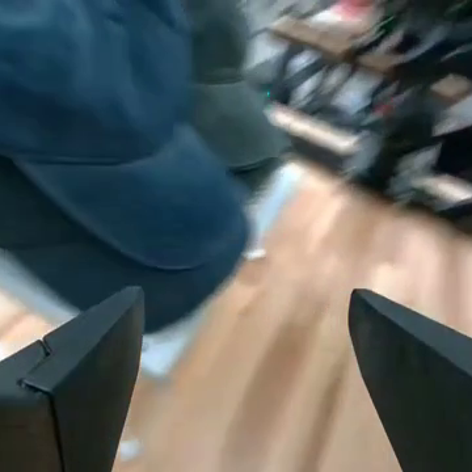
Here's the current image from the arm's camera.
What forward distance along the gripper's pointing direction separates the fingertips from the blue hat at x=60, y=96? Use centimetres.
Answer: Close to 13.8 centimetres.
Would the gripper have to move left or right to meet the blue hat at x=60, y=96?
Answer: My answer: left.
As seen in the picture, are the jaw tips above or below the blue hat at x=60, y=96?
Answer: The jaw tips appear below the blue hat at x=60, y=96 in the picture.
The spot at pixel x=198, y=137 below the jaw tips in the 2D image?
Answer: No.
